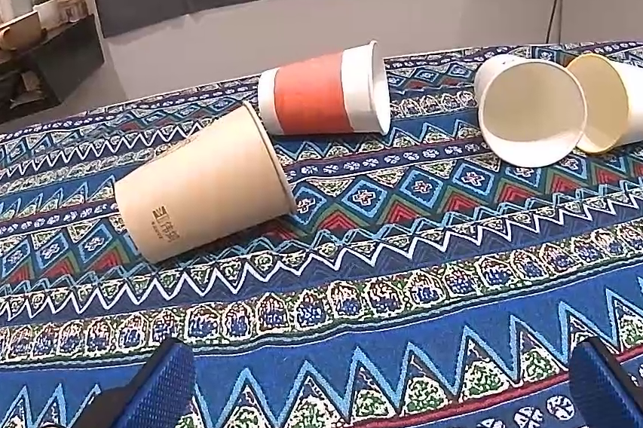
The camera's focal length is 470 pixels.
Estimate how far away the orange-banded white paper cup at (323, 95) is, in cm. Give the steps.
Physical size ≈ 5.9 cm
Opposite edges: (323, 55), (324, 135)
Size in the image = √((324 - 323)² + (135 - 55)²) = 80 px
Distance = focal length × physical size / size in the image = 470 × 5.9 / 80 = 34.7 cm
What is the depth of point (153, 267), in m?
0.236
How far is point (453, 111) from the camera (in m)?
0.381
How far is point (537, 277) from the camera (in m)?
0.217
